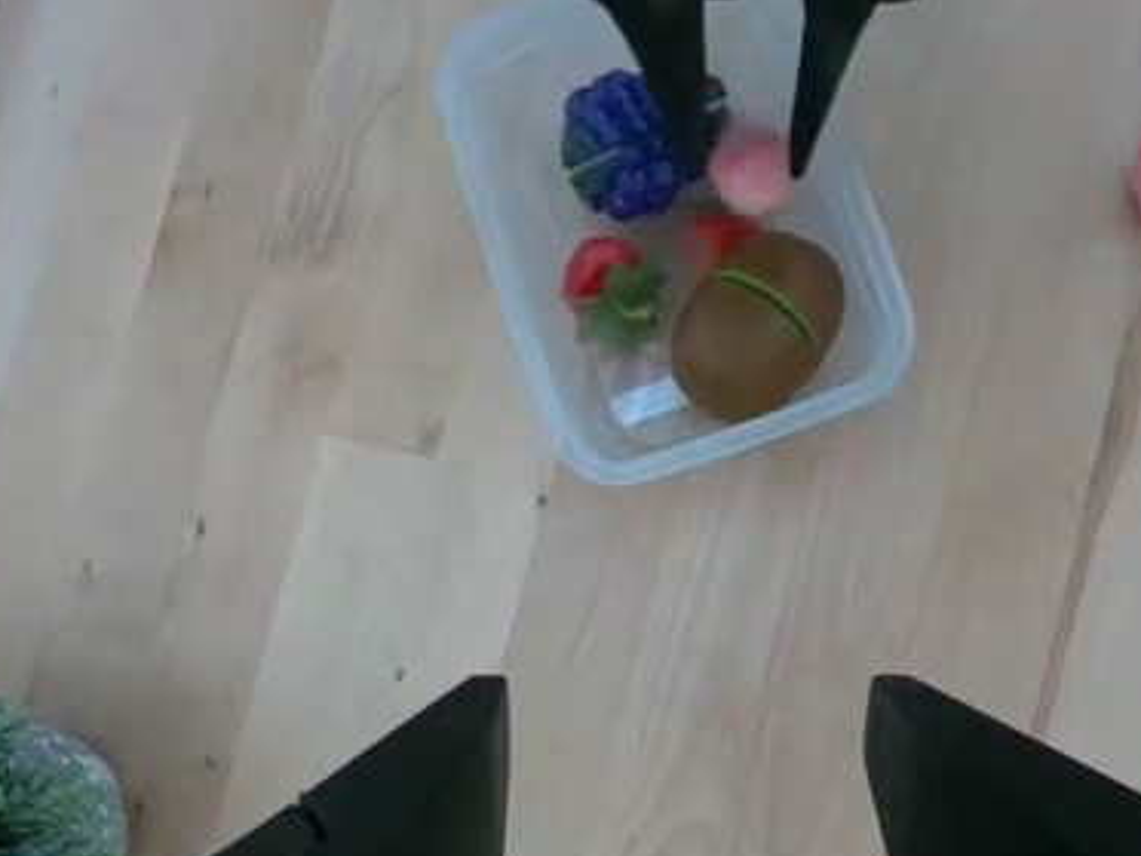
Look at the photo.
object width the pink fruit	28 millimetres.
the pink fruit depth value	342 millimetres.
